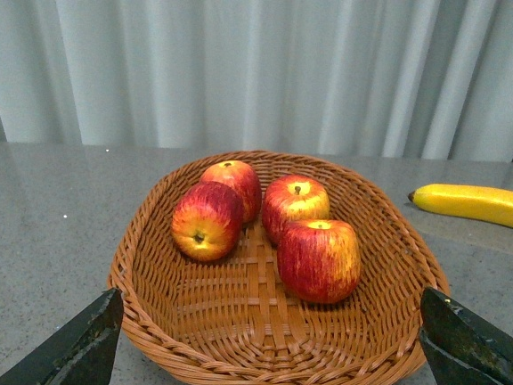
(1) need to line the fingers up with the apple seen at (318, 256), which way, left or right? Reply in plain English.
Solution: Hmm, right.
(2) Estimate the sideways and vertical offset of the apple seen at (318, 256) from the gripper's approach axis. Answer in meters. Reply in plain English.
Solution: You'd move 0.053 metres right and 0.085 metres down.
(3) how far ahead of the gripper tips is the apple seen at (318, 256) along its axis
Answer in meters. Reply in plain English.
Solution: The apple seen at (318, 256) is 0.135 metres ahead.
